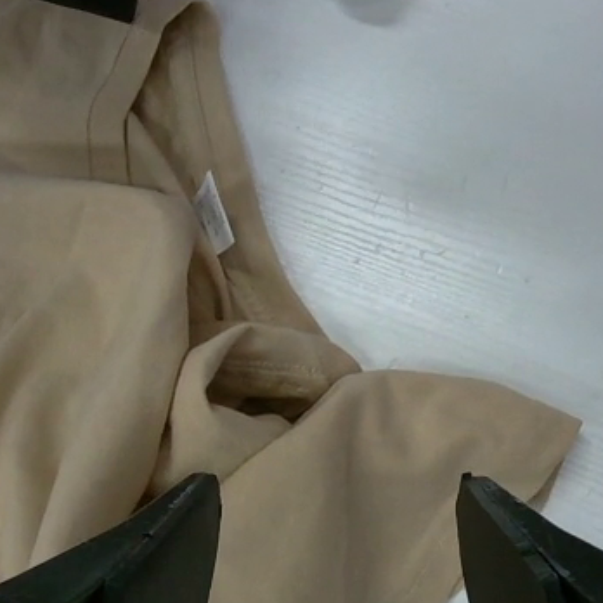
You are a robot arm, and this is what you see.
Give me the fingertip distance to the sewn-in label located at (x=208, y=205). Use inches. Roughly is fine. -> Looks like 7 inches.
